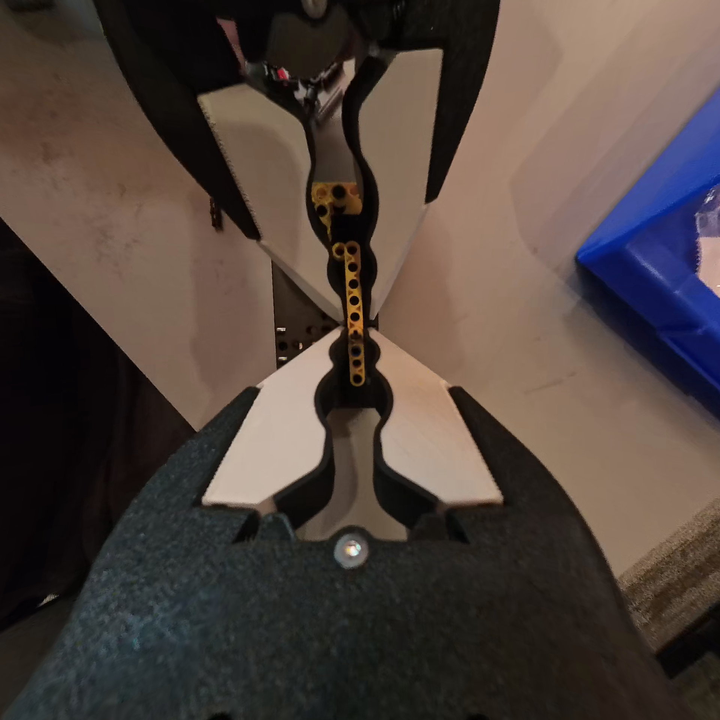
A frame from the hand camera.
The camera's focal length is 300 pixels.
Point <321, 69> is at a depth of 9.4 cm.
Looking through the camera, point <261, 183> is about 9.4 cm away.
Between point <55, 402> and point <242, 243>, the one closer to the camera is point <242, 243>.
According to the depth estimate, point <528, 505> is 6.3 cm from the camera.
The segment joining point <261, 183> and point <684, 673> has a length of 177.9 cm.
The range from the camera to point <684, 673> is 98.8 cm.
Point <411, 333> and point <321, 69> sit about 13.1 cm from each other.
